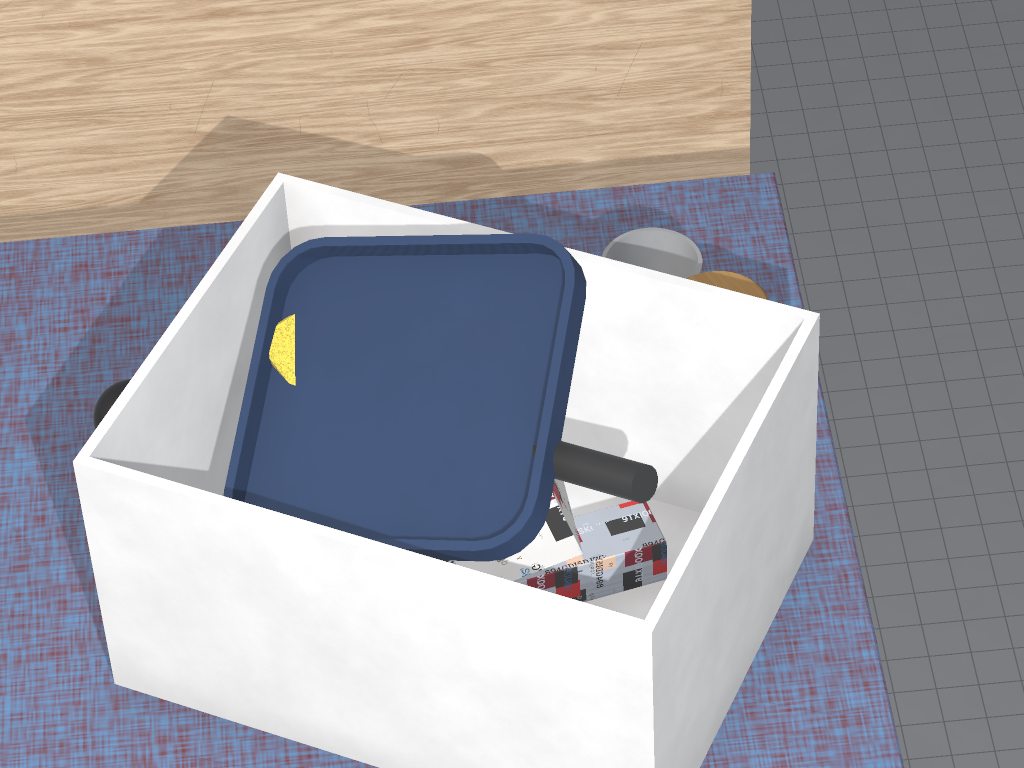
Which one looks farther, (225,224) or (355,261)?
(225,224)

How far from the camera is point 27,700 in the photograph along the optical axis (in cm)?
237.1

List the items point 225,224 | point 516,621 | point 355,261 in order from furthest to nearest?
point 225,224 → point 355,261 → point 516,621

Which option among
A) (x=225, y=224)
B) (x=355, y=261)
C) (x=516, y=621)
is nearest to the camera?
(x=516, y=621)

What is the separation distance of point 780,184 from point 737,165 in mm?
1098

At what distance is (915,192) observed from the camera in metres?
4.067

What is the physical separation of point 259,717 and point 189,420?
0.682 ft

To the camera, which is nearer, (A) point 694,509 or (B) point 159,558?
(B) point 159,558

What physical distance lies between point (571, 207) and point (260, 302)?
0.367m

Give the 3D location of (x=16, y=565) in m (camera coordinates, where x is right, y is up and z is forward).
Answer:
(-0.352, -0.129, 2.461)

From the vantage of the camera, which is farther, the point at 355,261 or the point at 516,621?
the point at 355,261

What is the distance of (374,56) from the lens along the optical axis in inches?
113.26

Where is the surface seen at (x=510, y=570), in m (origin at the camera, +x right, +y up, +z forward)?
(-0.001, -0.125, 2.323)

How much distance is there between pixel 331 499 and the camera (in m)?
2.280

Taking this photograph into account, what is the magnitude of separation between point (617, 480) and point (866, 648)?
0.945ft

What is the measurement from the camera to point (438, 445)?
7.422 feet

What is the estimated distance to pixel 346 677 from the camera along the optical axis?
2.262 m

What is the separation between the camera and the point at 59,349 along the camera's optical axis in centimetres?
261.7

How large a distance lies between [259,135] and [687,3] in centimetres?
37.8

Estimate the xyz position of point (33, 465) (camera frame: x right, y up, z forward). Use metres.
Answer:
(-0.350, -0.060, 2.531)

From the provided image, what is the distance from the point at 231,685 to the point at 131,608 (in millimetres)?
85

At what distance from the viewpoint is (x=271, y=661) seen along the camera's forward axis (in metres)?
2.284

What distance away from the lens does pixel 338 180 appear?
2969 millimetres
